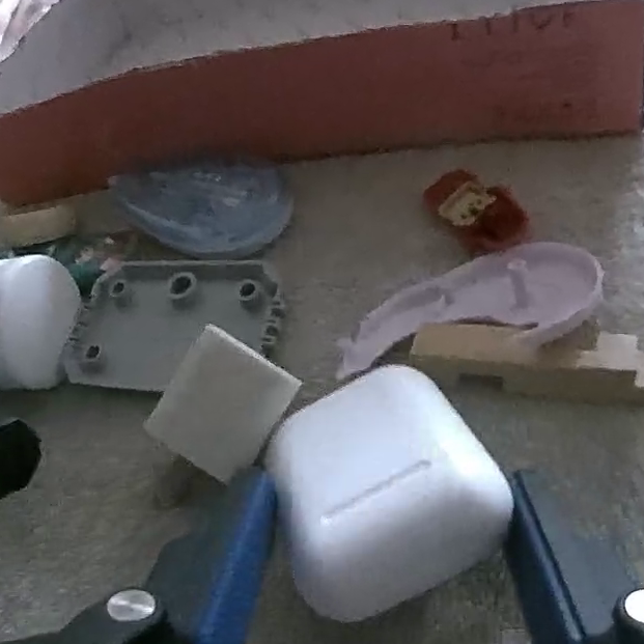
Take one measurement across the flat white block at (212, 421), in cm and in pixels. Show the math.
Physical size ≈ 3.0 cm
Opposite edges: (187, 461), (256, 351)
Apparent size = √((256 − 187)² + (461 − 351)²) = 130 px
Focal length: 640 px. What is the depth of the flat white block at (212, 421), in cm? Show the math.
Depth = focal length × physical size ÷ apparent size = 640 × 3.0 ÷ 130 = 14.8 cm
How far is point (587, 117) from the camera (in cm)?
19.6
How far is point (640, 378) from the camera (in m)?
0.14
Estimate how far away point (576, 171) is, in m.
0.20
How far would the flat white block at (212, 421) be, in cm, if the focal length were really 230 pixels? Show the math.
Depth = focal length × physical size ÷ apparent size = 230 × 3.0 ÷ 130 = 5.3 cm
